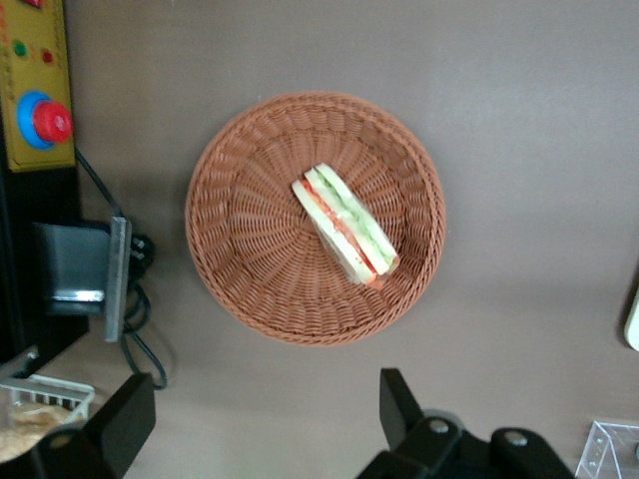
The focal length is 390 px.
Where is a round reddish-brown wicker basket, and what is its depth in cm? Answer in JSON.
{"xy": [240, 269], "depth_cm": 49.5}
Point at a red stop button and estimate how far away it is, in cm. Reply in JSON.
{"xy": [40, 120], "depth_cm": 38.7}
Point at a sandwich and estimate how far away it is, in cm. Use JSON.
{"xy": [346, 225], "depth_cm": 39.5}
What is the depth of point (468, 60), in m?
0.432
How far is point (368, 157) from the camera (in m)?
0.453
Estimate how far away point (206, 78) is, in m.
0.448
